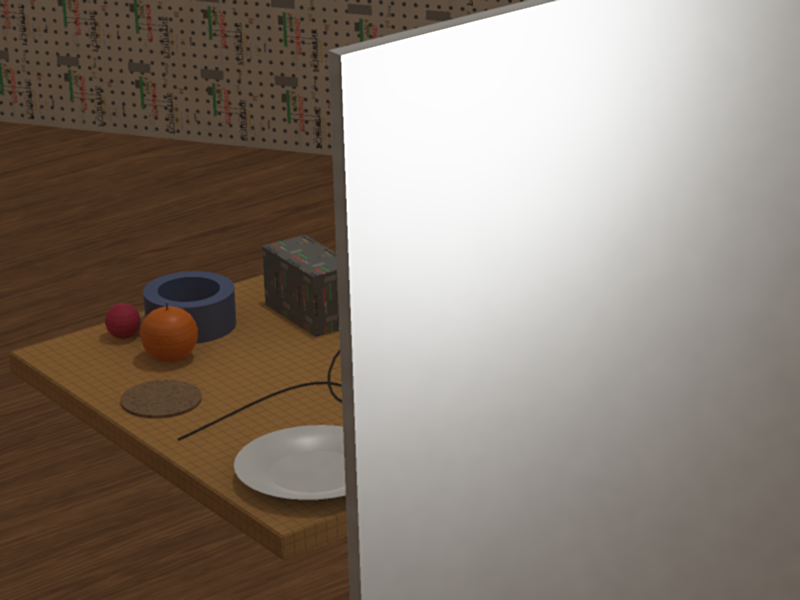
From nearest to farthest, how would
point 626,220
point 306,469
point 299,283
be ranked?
point 626,220 → point 306,469 → point 299,283

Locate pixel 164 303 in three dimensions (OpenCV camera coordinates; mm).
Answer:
(-281, 4, 2920)

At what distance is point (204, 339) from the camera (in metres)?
2.928

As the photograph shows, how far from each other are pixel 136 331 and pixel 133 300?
2411 millimetres

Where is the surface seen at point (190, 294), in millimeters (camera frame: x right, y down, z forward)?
(-257, -7, 3002)

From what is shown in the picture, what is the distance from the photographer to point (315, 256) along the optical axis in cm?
295.9

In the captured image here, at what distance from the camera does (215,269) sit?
5.481 m

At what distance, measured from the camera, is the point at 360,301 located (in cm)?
225.4

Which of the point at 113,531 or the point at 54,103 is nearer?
the point at 113,531

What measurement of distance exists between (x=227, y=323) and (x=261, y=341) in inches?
1.95

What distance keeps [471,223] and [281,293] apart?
71.0cm

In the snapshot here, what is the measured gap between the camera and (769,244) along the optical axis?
257.2cm

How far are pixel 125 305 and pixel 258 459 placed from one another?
0.390 m

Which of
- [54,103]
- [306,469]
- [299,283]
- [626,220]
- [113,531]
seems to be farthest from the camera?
[54,103]

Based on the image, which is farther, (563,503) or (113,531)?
(113,531)

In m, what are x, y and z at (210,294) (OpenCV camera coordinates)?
(-0.232, -0.007, 2.993)

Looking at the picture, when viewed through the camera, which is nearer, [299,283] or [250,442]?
[250,442]

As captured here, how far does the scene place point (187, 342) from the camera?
2.859 m

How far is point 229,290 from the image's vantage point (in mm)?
2951

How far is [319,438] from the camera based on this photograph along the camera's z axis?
2.668 meters

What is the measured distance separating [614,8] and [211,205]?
3.569 meters

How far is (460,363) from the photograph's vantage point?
2356 mm

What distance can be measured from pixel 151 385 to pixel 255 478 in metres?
0.282
